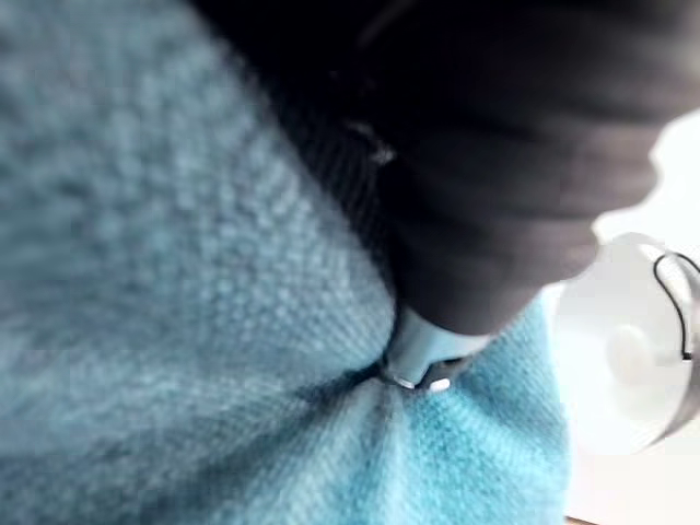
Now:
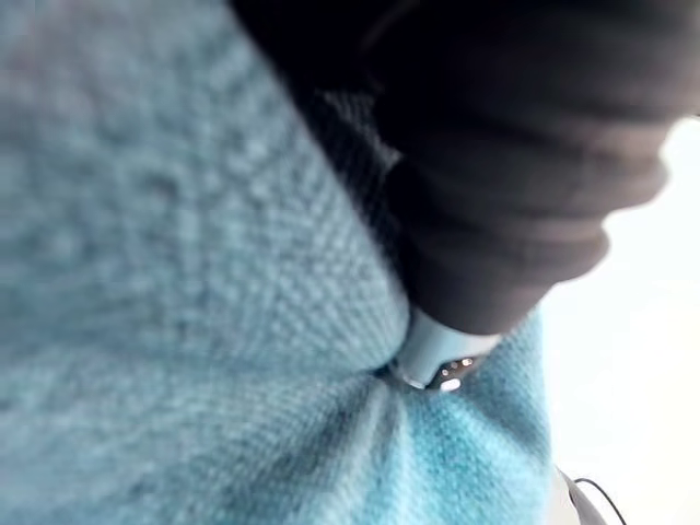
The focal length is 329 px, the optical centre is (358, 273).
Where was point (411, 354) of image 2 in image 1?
moved
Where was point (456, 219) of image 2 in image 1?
on the gripper
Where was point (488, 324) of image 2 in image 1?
on the gripper
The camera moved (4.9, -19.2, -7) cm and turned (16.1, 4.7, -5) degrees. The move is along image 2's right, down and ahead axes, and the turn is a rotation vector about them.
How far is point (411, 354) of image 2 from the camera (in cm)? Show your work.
Match in image 1: it moved, so can't triangulate
Depth ≈ 8.0 cm
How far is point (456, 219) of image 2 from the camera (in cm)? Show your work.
Match in image 1: it moves with the camera, so can't triangulate
Depth ≈ 5.4 cm
